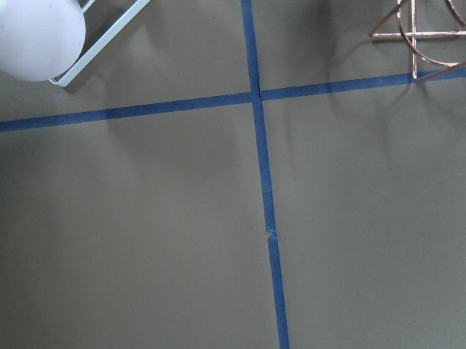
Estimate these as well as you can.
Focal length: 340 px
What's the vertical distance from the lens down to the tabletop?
33.0 cm
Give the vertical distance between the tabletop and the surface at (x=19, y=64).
10.8 cm
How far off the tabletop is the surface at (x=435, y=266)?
0.0 cm
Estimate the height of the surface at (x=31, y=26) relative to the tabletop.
12.4 cm
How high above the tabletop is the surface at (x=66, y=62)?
8.7 cm
